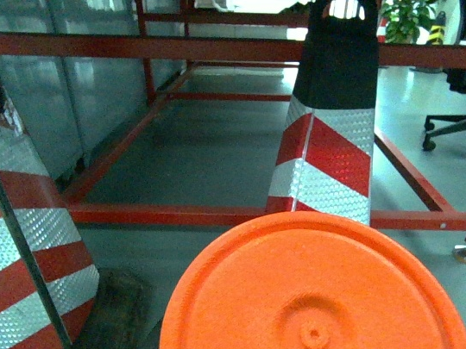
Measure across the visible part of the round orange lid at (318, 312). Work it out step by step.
True size ≈ 5.3 cm
Edge pixels: (166, 312), (456, 312)
Apparent size = 456 - 166 = 290 px
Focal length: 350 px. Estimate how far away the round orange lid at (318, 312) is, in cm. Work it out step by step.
Distance from the camera = focal length * true size / apparent size = 350 * 5.3 / 290 = 6.4 cm
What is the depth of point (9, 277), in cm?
53.0
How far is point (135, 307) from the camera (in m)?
0.767
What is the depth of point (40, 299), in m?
0.557
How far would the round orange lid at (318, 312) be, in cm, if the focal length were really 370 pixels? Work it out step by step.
Distance from the camera = focal length * true size / apparent size = 370 * 5.3 / 290 = 6.8 cm
